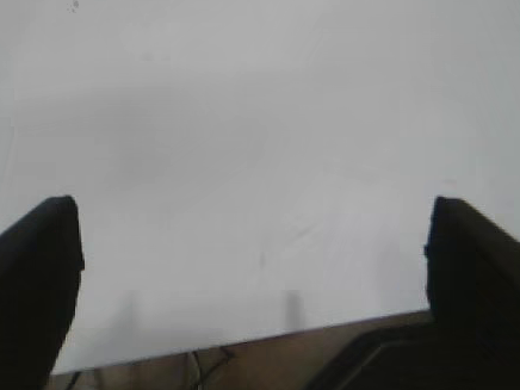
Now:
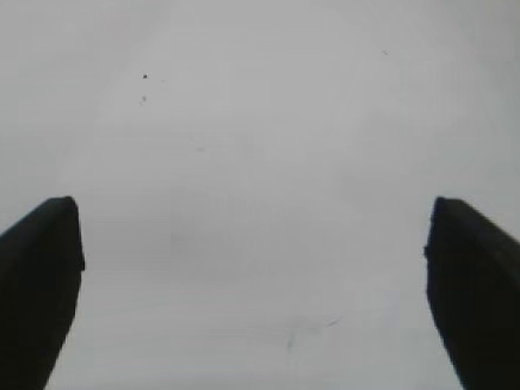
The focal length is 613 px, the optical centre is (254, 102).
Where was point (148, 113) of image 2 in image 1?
[81, 18]
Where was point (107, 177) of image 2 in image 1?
[45, 96]
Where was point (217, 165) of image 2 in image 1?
[166, 71]
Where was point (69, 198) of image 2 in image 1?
on the gripper
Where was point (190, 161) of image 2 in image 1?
[135, 70]
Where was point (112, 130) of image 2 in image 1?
[43, 41]
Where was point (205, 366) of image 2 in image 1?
[176, 287]
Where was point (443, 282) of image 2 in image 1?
on the gripper
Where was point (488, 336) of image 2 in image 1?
on the gripper
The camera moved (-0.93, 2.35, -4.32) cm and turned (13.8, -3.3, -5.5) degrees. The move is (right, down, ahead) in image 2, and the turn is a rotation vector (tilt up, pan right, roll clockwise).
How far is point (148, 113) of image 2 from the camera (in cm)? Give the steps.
In image 1: (81, 18)
Lens distortion: small
With the camera's turn undone = (81, 18) rotated by (-13.8, 3.3, 5.5) degrees = (121, 152)
Shift in y = 152 − 113 = 39 px
Pixels from centre = 152 − 102 = 50 px
Depth = (focal length × move down − pixels from centre × move ahead) ÷ shift = (613 × 2.35 − 50 × (-4.32)) ÷ 39 = (1440.55 − (-216)) ÷ 39 = 1656.55 ÷ 39 = 42.5 cm
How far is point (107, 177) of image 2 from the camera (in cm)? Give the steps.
In image 1: (45, 96)
Lens distortion: small
With the camera's turn undone = (45, 96) rotated by (-13.8, 3.3, 5.5) degrees = (74, 226)
Shift in y = 226 − 177 = 49 px
Pixels from centre = 226 − 102 = 124 px
Depth = (focal length × move down − pixels from centre × move ahead) ÷ shift = (613 × 2.35 − 124 × (-4.32)) ÷ 49 = (1440.55 − (-535.68)) ÷ 49 = 1976.23 ÷ 49 = 40.3 cm
